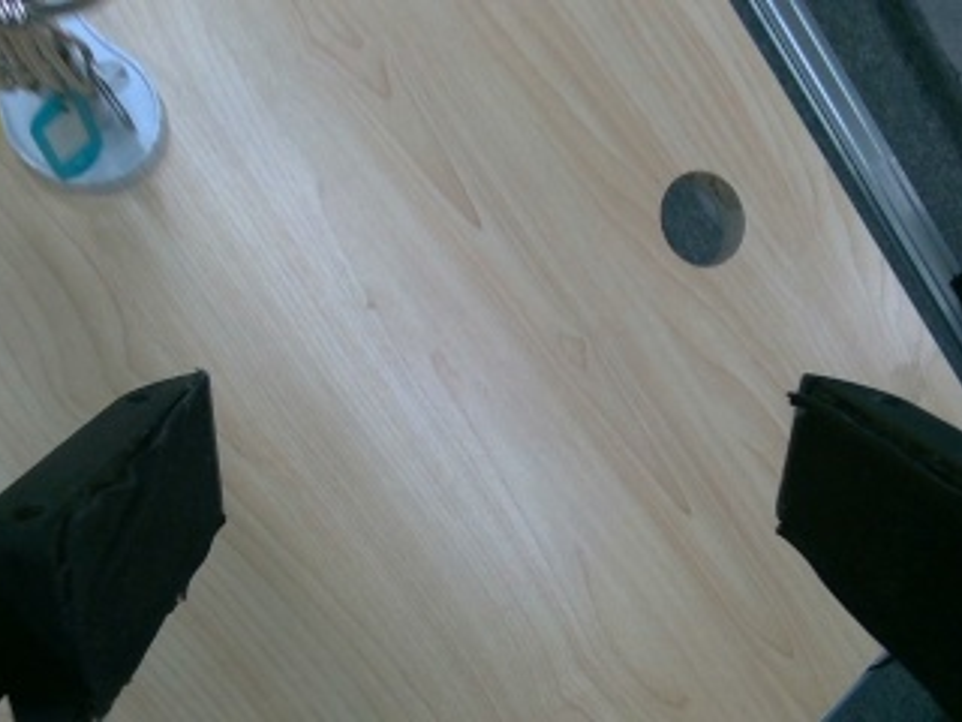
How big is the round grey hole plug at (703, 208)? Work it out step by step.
Real span ≈ 4.9 cm
Endpoints: (703, 172), (703, 266)
Span in the image = 266 − 172 = 94 px
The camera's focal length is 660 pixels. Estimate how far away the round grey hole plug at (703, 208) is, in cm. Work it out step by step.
Depth = focal length × real span ÷ span in the image = 660 × 4.9 ÷ 94 = 34.4 cm
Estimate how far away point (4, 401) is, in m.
0.253
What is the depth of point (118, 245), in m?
0.265
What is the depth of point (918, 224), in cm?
111.4
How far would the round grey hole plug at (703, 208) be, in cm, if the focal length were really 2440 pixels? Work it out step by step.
Depth = focal length × real span ÷ span in the image = 2440 × 4.9 ÷ 94 = 127.2 cm
